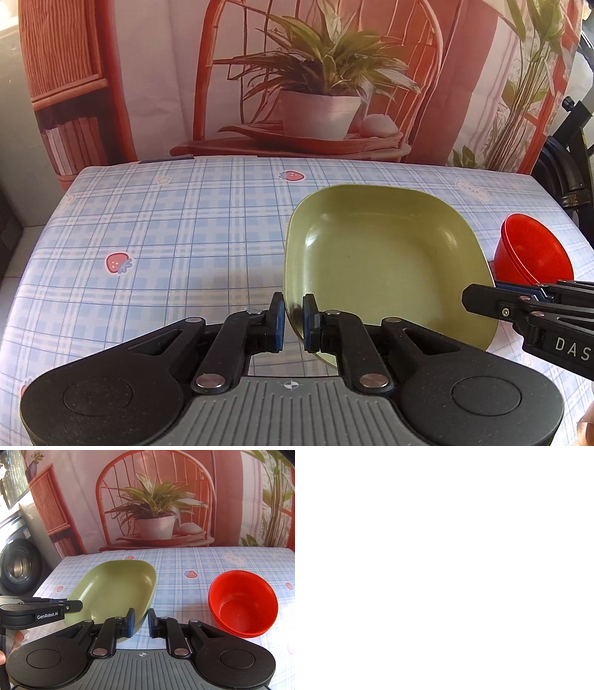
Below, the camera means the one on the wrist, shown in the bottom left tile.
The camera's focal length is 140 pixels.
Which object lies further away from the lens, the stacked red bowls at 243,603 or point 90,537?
point 90,537
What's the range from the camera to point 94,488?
15.3 inches
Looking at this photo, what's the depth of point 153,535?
19.1 inches
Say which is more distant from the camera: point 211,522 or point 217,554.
point 211,522
